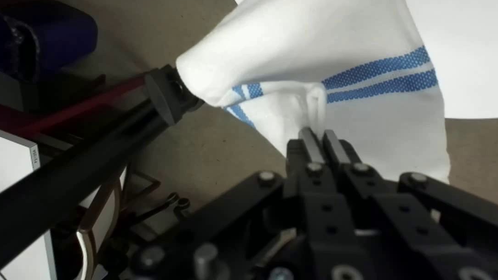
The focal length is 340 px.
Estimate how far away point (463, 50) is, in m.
0.57
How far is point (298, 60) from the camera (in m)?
0.19
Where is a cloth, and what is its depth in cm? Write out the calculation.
Location: (311, 60)
Edge pixels: (176, 65), (432, 65)
Apparent size = 432 - 176 = 256 px
True size: about 14.3 cm
Distance = focal length * true size / apparent size = 340 * 14.3 / 256 = 19.0 cm
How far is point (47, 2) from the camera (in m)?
1.53
